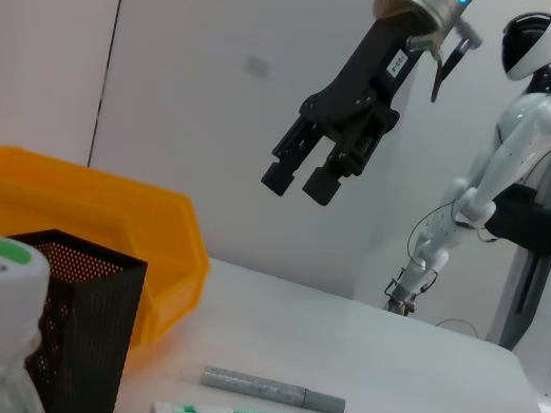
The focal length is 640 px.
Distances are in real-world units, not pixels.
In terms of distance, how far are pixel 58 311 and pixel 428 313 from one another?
203.0 centimetres

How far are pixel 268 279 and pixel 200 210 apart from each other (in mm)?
137

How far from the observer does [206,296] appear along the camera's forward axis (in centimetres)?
69.4

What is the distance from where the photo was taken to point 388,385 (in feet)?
1.89

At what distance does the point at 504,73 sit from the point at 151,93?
1585mm

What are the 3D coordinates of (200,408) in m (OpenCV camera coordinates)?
(-0.051, 0.137, 0.437)

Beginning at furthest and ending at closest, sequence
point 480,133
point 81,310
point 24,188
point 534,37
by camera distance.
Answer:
point 480,133 > point 534,37 > point 24,188 > point 81,310

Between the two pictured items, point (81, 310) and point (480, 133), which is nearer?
point (81, 310)

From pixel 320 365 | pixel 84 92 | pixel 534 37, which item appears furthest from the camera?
pixel 534 37

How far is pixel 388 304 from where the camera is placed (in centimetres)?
199.9

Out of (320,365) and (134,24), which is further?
(134,24)

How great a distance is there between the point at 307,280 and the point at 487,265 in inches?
58.08

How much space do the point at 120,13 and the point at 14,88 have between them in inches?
8.51

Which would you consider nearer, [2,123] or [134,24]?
[2,123]

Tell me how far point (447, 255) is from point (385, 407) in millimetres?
1397

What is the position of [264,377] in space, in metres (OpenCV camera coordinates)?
(-0.009, 0.141, 0.529)

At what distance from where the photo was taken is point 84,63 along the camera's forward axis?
79.2 cm

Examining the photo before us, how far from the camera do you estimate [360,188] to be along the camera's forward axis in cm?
83.0

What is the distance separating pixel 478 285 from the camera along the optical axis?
218.2 centimetres

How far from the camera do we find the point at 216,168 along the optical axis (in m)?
0.85

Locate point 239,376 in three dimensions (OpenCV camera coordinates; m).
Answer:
(-0.028, 0.131, 0.494)

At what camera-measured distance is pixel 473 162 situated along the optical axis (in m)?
2.17

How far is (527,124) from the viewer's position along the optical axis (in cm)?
178.5
